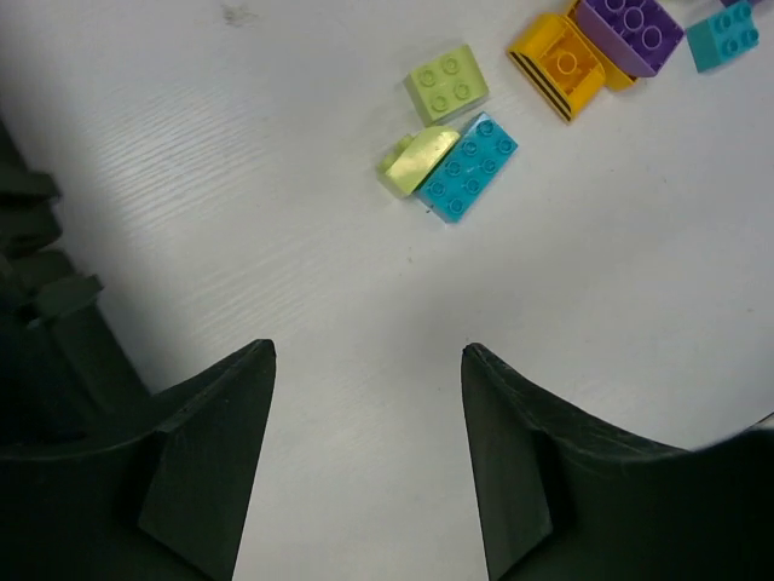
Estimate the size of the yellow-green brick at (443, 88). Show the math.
True size ≈ 4.5 cm
Edge pixels: (415, 102), (480, 70)
Size in the image = √((480 − 415)² + (102 − 70)²) = 72 px
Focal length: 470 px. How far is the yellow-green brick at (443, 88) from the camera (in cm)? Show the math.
Distance = focal length × true size ÷ size in the image = 470 × 4.5 ÷ 72 = 29.4 cm
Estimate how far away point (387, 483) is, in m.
0.333
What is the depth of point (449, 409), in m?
0.333
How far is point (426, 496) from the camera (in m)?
0.340
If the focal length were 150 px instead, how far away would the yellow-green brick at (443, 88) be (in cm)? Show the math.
Distance = focal length × true size ÷ size in the image = 150 × 4.5 ÷ 72 = 9.4 cm
